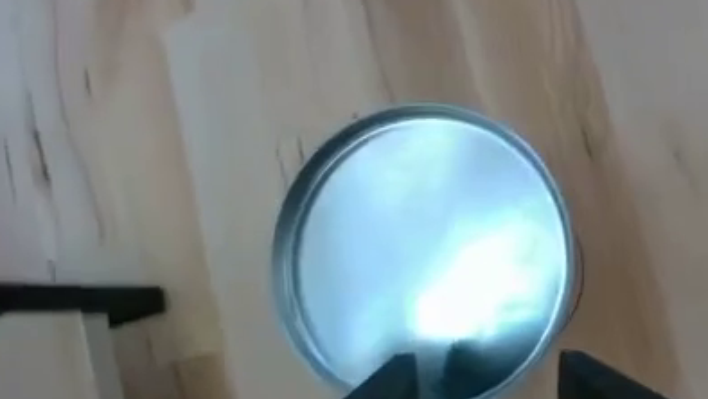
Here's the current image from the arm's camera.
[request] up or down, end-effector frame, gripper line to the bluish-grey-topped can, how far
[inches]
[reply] Nudge it 0.7 inches up.
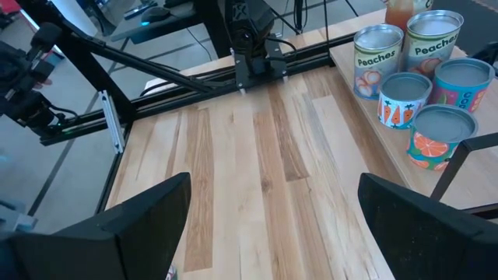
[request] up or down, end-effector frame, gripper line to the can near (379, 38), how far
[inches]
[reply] Nudge it 2.7 inches up.
